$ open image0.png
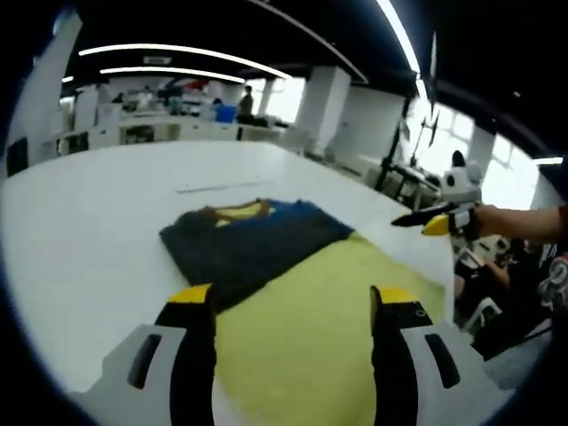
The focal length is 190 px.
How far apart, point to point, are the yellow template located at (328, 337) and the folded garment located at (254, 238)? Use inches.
Around 7.2 inches.

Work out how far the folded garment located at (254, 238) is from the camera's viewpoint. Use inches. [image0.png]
It's 11.3 inches away.

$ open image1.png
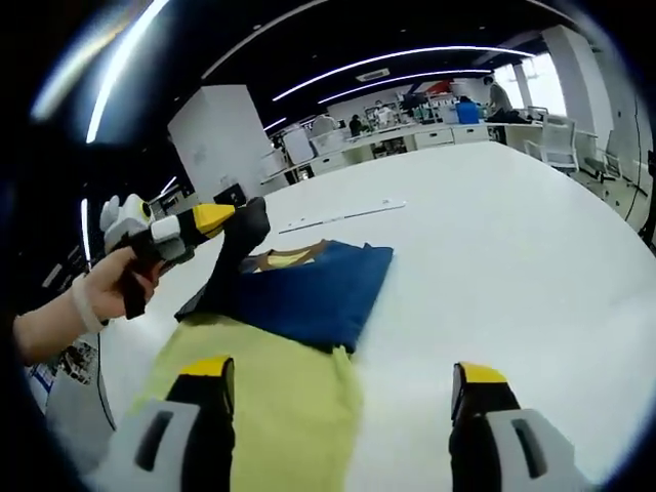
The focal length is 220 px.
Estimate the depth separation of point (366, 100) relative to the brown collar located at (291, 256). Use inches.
Something like 173.9 inches.

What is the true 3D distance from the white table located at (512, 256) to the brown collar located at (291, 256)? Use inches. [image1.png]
Looks like 12.5 inches.

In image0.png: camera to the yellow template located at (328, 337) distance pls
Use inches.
Looks like 6.5 inches.

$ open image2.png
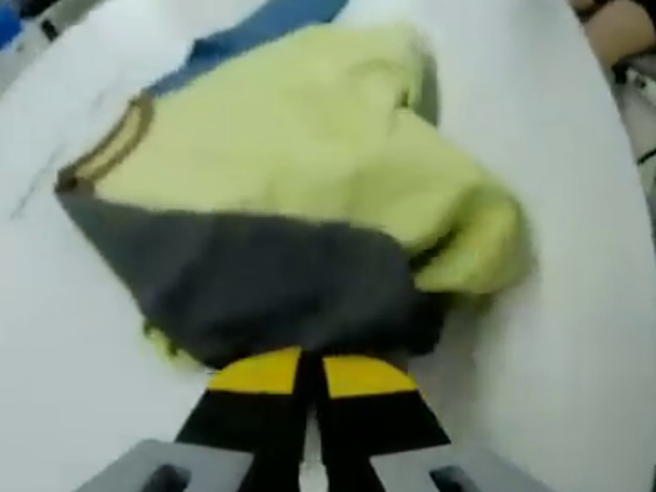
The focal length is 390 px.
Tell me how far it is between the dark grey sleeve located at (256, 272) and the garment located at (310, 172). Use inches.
Straight line: 2.4 inches.

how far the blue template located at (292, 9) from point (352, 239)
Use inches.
About 14.1 inches.

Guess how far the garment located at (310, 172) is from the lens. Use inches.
Depth: 8.1 inches.

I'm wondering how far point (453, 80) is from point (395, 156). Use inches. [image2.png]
~5.1 inches

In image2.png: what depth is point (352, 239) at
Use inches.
Somewhere near 6.6 inches.

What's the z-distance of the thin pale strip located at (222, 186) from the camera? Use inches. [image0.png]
I'd say 17.2 inches.

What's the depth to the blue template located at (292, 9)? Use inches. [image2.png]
Looks like 15.4 inches.

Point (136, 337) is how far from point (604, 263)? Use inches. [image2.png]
Approximately 10.5 inches.

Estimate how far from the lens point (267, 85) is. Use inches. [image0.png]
206.5 inches.

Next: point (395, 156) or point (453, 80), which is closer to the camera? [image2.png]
point (395, 156)

